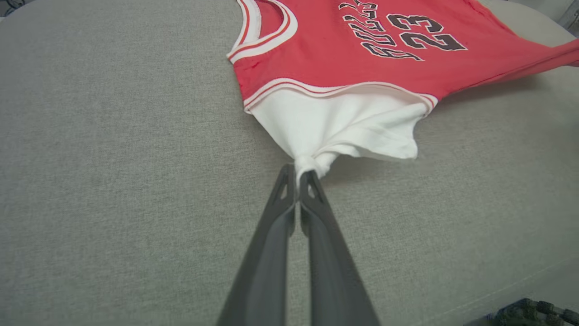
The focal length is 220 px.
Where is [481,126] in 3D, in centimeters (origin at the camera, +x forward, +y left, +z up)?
(22.8, -20.3, 2.9)

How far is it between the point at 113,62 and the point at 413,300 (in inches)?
13.58

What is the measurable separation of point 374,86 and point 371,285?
0.500 ft

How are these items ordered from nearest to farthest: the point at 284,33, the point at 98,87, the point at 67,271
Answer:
1. the point at 67,271
2. the point at 98,87
3. the point at 284,33

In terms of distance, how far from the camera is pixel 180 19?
10.37 inches

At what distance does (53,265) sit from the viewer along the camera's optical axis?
13.7 cm

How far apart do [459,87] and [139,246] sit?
318 millimetres

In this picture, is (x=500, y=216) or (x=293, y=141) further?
(x=500, y=216)

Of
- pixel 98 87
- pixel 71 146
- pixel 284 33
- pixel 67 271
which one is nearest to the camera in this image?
pixel 67 271

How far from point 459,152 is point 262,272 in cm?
23.4

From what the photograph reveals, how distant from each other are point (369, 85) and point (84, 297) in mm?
251

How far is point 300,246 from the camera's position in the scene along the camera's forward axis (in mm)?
159

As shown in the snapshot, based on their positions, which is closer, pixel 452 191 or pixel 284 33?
pixel 452 191

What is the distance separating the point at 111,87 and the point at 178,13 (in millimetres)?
134

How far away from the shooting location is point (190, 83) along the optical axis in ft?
0.70

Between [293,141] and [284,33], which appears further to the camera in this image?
[284,33]

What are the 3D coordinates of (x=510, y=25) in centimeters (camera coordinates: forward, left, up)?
(36.0, -38.2, 22.4)

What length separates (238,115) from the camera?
0.20m

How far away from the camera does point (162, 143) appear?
0.18m

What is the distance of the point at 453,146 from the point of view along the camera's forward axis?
213mm

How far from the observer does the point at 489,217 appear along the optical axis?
0.19 metres

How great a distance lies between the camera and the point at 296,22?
26.6 centimetres

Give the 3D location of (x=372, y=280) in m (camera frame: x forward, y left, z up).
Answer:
(0.159, -0.061, -0.093)
